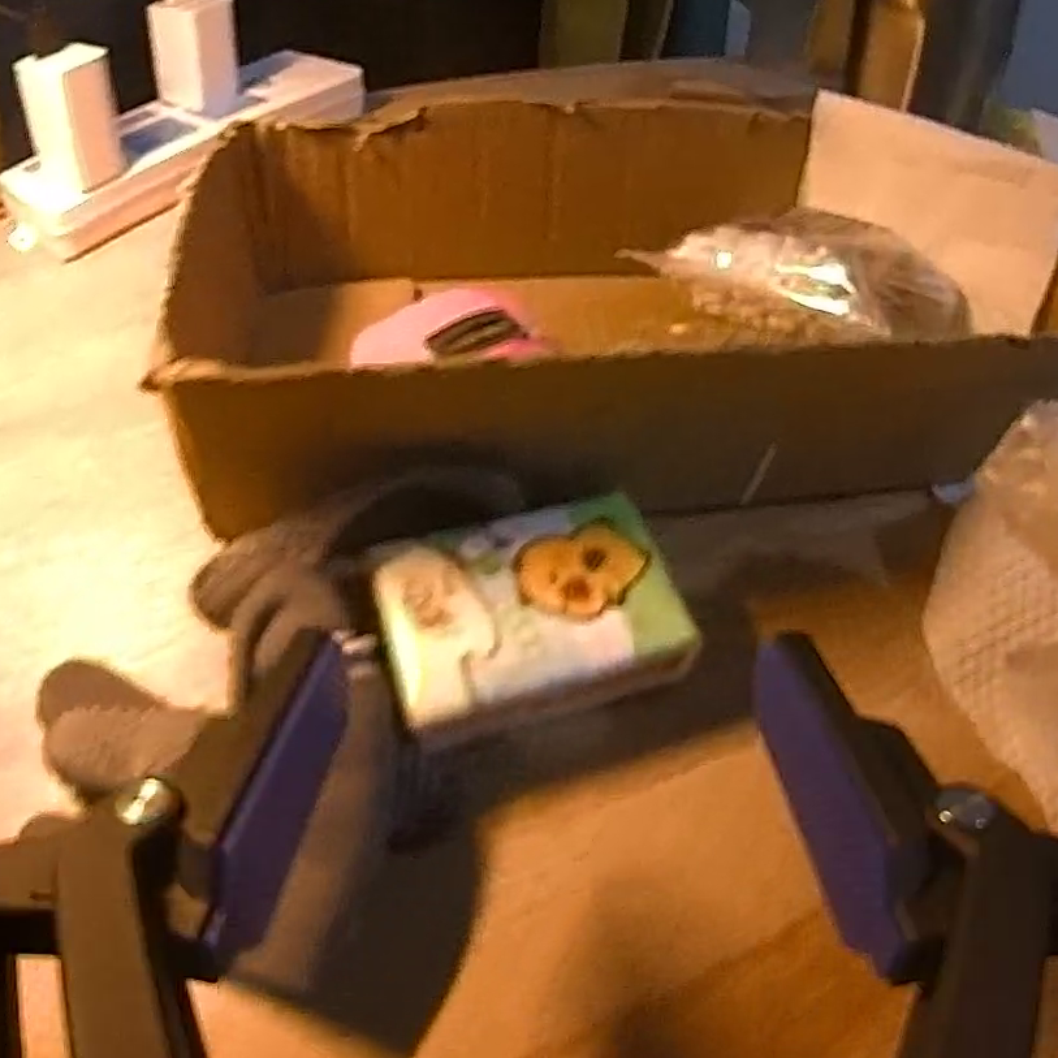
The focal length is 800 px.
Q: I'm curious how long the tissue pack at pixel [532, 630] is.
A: 2.5in, roughly.
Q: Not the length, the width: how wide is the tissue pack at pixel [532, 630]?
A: I'd say 1.8in.
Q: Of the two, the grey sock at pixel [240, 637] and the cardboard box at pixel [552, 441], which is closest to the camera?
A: The grey sock.
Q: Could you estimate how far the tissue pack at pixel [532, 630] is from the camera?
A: Looks like 6.4in.
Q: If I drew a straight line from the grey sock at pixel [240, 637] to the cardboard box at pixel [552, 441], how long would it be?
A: ~3.2in
